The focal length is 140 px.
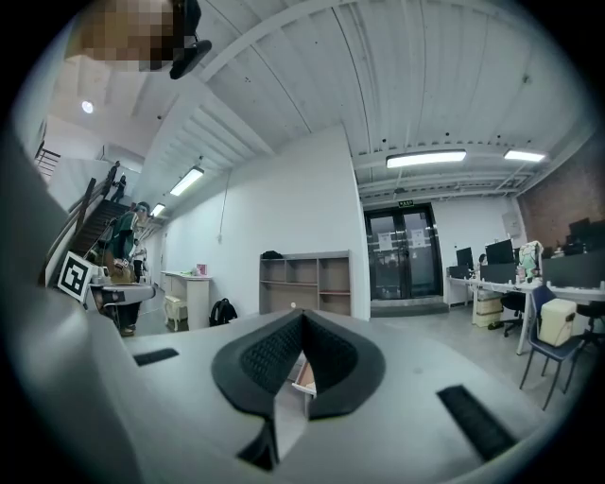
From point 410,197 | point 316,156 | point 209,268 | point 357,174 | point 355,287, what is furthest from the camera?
point 410,197

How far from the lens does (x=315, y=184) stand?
139.5 centimetres

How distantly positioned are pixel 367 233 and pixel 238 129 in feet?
11.27

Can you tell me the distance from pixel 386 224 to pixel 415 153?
2273mm

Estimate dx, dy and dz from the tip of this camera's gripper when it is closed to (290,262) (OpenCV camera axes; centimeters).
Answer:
(-12.6, 18.0, 119.3)

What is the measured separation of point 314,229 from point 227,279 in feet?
4.46

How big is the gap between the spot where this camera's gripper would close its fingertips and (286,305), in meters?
1.34

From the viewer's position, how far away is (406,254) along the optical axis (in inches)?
117.57

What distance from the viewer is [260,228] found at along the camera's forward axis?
1.60 metres

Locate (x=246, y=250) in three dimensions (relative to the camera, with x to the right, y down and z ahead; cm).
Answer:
(-71.5, 15.5, 164.6)

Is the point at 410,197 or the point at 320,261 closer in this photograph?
the point at 320,261

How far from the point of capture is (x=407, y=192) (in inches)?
111.42

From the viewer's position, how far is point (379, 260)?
3.26m

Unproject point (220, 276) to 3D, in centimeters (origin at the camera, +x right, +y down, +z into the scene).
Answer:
(-119.1, 55.5, 179.2)

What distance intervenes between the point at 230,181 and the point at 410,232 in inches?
159.18

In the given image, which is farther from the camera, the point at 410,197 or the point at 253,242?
the point at 410,197

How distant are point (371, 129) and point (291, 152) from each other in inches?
42.46

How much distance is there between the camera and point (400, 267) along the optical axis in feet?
9.86

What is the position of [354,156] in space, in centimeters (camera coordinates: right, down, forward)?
(77.8, -126.1, 196.5)

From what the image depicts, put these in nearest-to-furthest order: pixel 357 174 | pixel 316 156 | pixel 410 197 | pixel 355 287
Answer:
pixel 355 287
pixel 316 156
pixel 357 174
pixel 410 197

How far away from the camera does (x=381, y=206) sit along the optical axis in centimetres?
335.9

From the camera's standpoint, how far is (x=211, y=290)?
1850 mm

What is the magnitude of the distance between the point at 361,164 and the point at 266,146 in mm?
1378

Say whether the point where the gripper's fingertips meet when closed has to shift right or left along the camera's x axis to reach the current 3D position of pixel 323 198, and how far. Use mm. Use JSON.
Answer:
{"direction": "right", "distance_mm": 188}

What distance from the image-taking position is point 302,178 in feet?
4.84

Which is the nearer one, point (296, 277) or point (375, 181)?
point (296, 277)

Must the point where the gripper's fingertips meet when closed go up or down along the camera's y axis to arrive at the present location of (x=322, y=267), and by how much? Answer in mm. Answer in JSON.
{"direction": "down", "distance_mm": 212}
